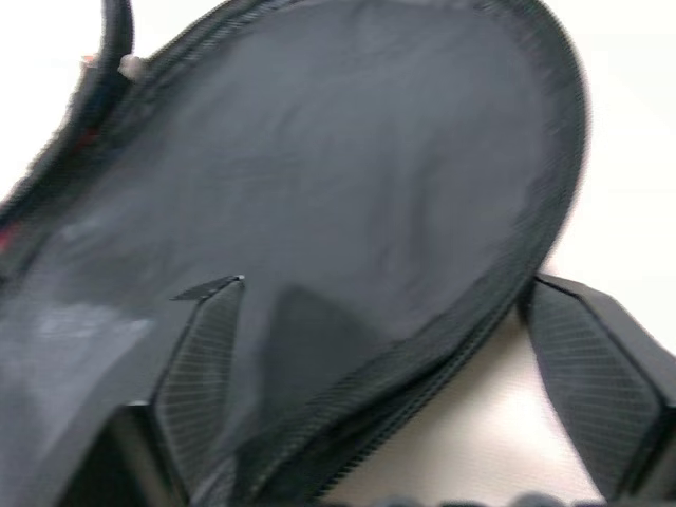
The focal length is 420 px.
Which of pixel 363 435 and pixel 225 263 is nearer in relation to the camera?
pixel 363 435

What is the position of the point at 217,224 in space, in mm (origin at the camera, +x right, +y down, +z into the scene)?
(-35, -9, 129)

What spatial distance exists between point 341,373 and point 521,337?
0.041 meters

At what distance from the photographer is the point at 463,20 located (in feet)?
0.414

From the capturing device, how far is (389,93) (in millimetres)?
126

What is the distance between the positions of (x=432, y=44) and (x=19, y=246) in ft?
0.517

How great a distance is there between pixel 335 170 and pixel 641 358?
0.085 metres

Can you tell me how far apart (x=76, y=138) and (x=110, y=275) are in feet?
0.200

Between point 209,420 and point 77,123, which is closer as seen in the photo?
point 209,420

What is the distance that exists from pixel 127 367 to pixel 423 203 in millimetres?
76

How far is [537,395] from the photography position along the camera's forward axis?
0.094m

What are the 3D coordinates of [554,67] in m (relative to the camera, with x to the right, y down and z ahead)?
(0.058, -0.048, 0.108)

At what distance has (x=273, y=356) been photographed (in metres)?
0.099

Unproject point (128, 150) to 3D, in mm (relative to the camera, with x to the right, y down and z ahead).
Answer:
(-75, -38, 155)

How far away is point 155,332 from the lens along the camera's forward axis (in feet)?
0.214

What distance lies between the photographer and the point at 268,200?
0.413ft

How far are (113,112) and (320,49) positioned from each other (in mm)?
82

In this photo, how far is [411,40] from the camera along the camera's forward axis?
13.2cm

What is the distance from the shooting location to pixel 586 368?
71 mm

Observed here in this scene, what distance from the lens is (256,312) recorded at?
0.107 metres

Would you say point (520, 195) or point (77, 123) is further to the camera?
point (77, 123)
